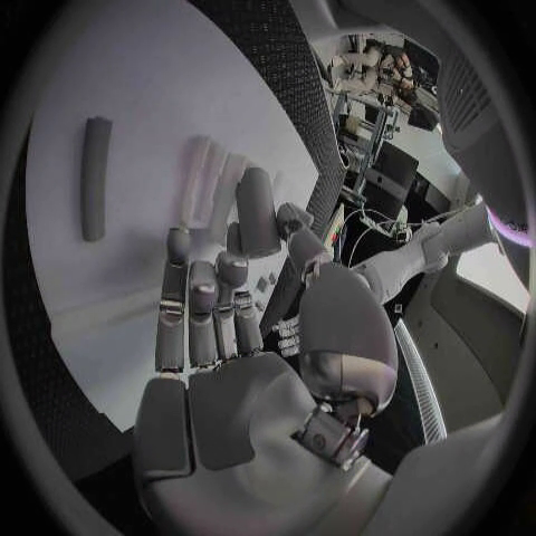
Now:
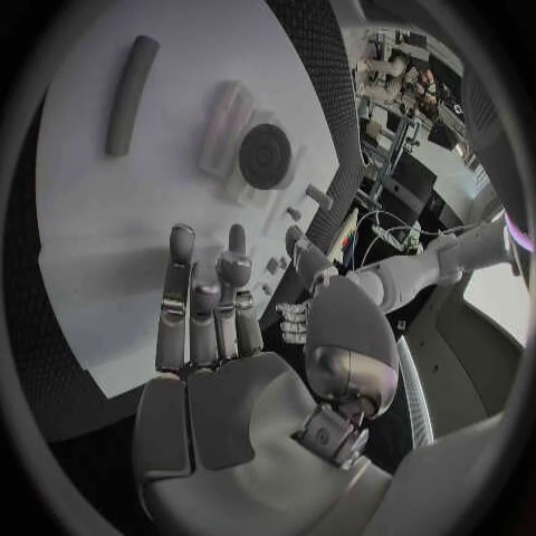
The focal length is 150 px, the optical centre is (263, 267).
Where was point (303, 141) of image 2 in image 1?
[279, 166]
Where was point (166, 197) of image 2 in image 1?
[156, 255]
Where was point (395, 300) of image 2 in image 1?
[383, 296]
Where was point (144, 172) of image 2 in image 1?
[133, 240]
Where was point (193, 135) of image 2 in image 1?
[173, 196]
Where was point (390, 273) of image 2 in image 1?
[376, 270]
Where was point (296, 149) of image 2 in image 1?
[273, 177]
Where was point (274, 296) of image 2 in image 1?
[267, 308]
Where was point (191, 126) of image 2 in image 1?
[169, 189]
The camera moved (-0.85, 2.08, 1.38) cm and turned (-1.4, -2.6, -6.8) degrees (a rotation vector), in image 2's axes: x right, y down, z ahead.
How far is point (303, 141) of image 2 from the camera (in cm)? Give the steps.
In image 1: (279, 166)
Lens distortion: too large to triangulate
Depth by eye ≈ 15.3 cm
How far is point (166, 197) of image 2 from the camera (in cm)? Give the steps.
In image 1: (156, 255)
Lens distortion: too large to triangulate
Depth by eye ≈ 8.9 cm
